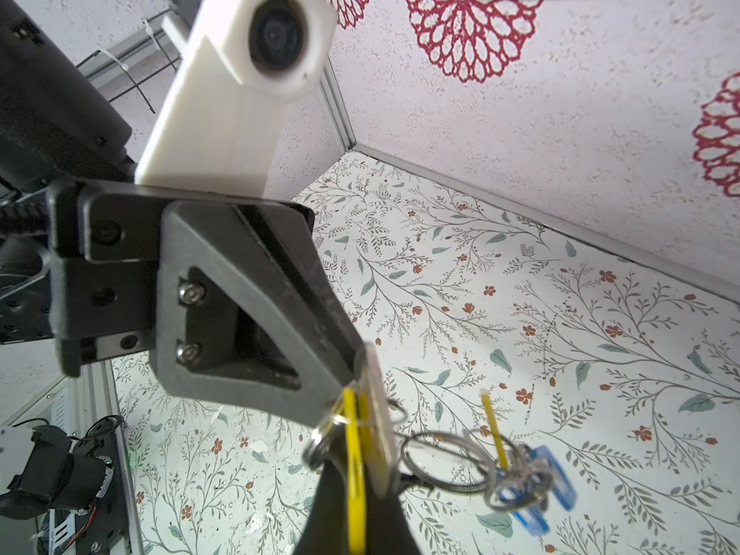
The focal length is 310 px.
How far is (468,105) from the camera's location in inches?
20.19

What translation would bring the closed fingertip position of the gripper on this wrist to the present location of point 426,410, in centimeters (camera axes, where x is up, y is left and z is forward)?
(-10.9, -7.6, 30.4)

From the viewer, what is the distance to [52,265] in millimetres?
87

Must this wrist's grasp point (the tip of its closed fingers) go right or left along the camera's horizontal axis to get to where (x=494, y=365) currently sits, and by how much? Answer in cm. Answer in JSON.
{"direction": "right", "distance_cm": 16.3}

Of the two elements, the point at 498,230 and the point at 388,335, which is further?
the point at 498,230

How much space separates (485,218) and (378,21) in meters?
0.37

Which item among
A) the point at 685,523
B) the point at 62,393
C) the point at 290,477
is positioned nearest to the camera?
the point at 685,523

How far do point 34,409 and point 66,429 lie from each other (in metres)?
0.14

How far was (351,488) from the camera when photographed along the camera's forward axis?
2.68 inches

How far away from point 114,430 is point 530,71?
82.7cm

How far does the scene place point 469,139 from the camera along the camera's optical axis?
55.7 centimetres

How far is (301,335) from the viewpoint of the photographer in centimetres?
8.1

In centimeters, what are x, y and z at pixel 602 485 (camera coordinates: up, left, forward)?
(-18.9, -22.6, 31.6)

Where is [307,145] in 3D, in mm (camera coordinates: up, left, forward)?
(320, 161, 790)

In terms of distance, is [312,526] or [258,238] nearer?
[312,526]

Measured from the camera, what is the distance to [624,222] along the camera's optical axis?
453 millimetres

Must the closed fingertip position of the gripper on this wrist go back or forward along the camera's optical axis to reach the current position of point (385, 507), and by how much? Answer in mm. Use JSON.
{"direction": "back", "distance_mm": 30}

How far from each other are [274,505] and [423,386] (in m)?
0.23

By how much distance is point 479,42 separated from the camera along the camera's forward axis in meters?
0.43

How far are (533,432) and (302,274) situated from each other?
36.6 cm

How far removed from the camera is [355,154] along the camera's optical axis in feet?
2.54

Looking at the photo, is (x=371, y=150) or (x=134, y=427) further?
(x=371, y=150)

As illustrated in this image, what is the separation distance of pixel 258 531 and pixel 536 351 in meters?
0.40

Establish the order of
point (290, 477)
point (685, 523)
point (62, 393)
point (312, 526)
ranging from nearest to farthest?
point (312, 526) → point (685, 523) → point (290, 477) → point (62, 393)

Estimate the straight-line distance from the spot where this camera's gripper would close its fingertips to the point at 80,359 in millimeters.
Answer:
96

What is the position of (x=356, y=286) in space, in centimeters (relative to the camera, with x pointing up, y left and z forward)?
(-1.4, 2.4, 54.2)

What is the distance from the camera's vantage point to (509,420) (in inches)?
14.49
